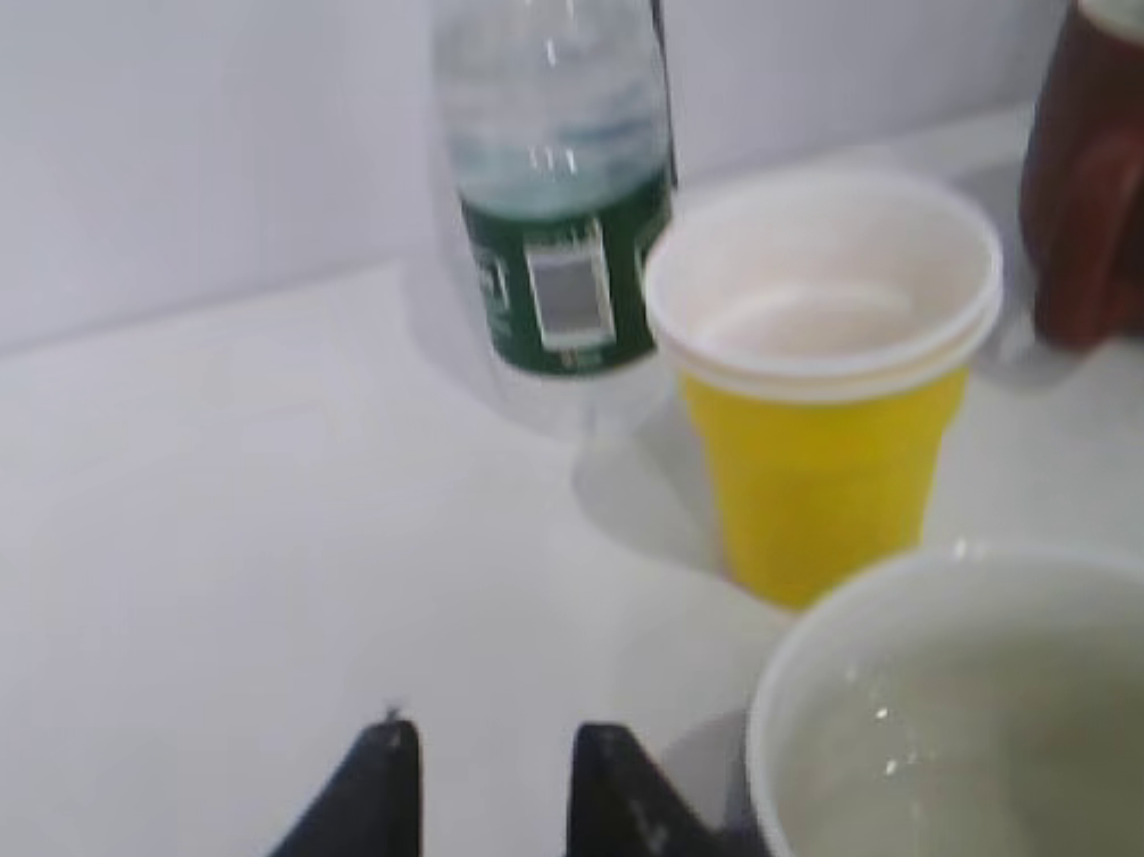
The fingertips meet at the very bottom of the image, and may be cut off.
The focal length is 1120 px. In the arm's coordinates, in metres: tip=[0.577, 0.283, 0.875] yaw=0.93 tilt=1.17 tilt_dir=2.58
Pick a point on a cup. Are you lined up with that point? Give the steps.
Cup: pixel (824, 301)
Spot straight below the gripper: below the picture
Error right in the picture ≈ 0.073 m
Error up in the picture ≈ 0.167 m
Picture right, in the arm's axes = (cos(yaw), sin(yaw)) = (cos(0.93), sin(0.93)) = (0.598, 0.802)
Picture up, in the arm's axes = (-sin(yaw), cos(yaw)) = (-0.802, 0.598)
Move = error right × picture right + error up × picture up = 0.073 × (0.598, 0.802) + 0.167 × (-0.802, 0.598) = (-0.090, 0.158) m
Target = tip + move = (0.577, 0.283) + (-0.090, 0.158) = (0.487, 0.441) m
Length of the move = √((-0.090)² + 0.158²) = 0.182 m
Lined up (within 0.02 m)? 0.182 ≥ 0.02, so no
